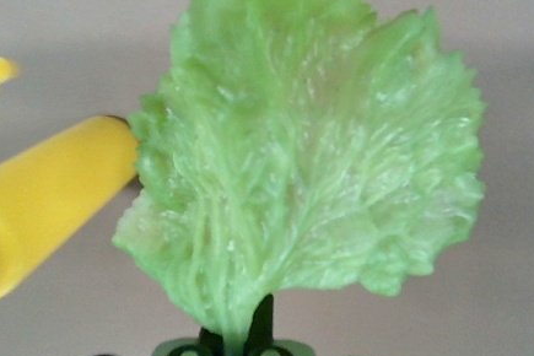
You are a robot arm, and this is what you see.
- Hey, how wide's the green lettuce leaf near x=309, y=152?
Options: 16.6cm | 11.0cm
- 11.0cm
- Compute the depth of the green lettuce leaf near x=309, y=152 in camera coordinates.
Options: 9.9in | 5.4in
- 5.4in
